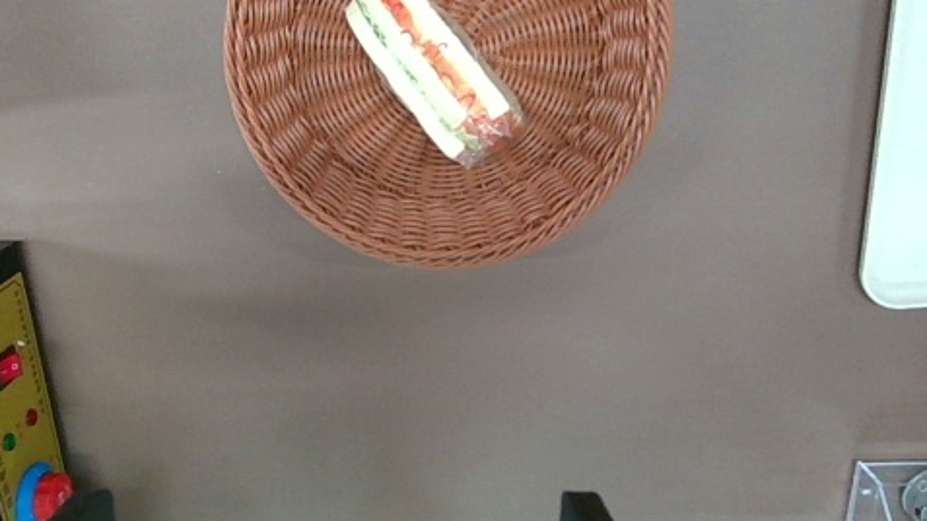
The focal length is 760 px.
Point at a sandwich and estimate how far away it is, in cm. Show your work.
Position in the image: (432, 65)
Edges: (392, 93), (463, 35)
Span in the image = sqrt((463 - 392)^2 + (93 - 35)^2) = 92 px
Real span: about 5.5 cm
Depth = focal length * real span / span in the image = 760 * 5.5 / 92 = 45.4 cm
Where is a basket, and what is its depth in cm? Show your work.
Position in the image: (298, 156)
Edges: (224, 36), (671, 36)
Span in the image = 671 - 224 = 447 px
Real span: about 29.0 cm
Depth = focal length * real span / span in the image = 760 * 29.0 / 447 = 49.3 cm
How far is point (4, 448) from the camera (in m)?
0.575
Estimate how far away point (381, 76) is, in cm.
52.7
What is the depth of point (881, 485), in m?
0.648
